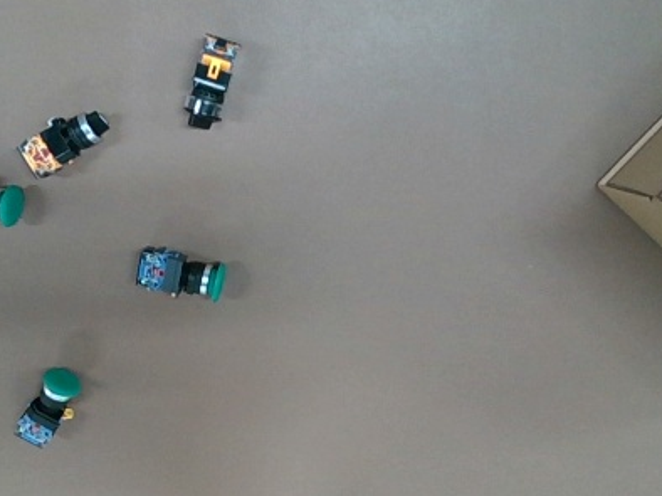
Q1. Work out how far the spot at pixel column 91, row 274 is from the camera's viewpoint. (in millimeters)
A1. 602mm

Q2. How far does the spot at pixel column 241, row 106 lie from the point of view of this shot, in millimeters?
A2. 578mm

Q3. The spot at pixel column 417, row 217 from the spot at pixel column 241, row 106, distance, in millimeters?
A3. 190mm

